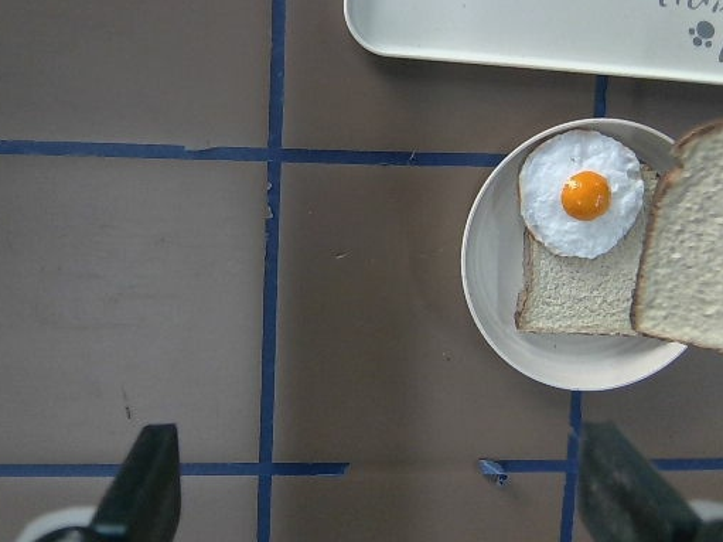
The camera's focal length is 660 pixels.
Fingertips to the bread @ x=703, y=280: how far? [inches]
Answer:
10in
